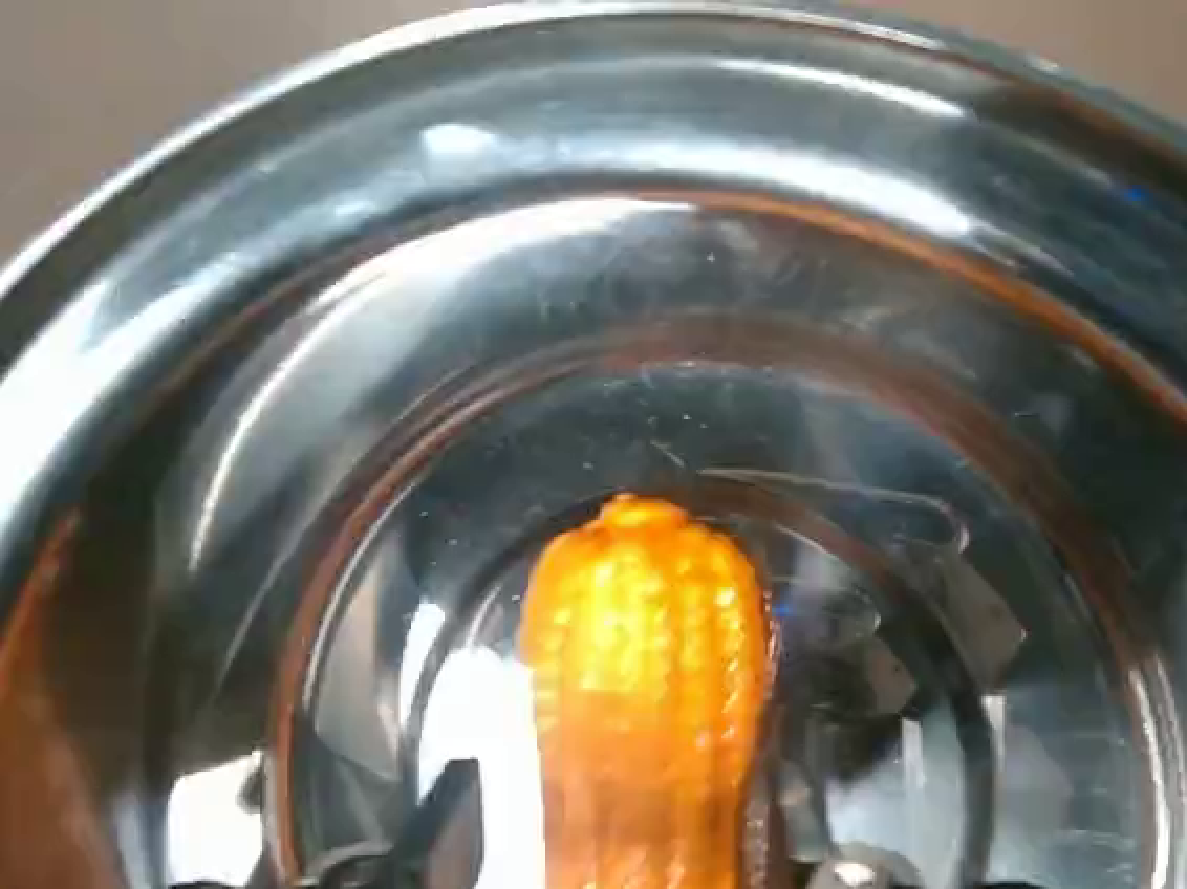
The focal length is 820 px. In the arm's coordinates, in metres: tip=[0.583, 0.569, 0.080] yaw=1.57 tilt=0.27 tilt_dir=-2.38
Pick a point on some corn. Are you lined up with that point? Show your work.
Corn: pixel (640, 716)
Going straight down, the gripper lands at: (672, 746)
Gap right in the image: about -0.007 m
Gap up in the image: about 0.008 m
Image right, in the arm's axes = (cos(yaw), sin(yaw)) = (cos(1.57), sin(1.57)) = (0.001, 1.000)
Image up, in the arm's axes = (-sin(yaw), cos(yaw)) = (-1.000, 0.001)
Move = gap right * image right + gap up * image up = -0.007 * (0.001, 1.000) + 0.008 * (-1.000, 0.001) = (-0.008, -0.007) m
New position = tip + move = (0.583, 0.569) + (-0.008, -0.007) = (0.575, 0.562) m
Distance to move = sqrt((-0.008)^2 + (-0.007)^2) = 0.011 m
Lined up (within 0.02 m)? 0.011 < 0.02, so yes
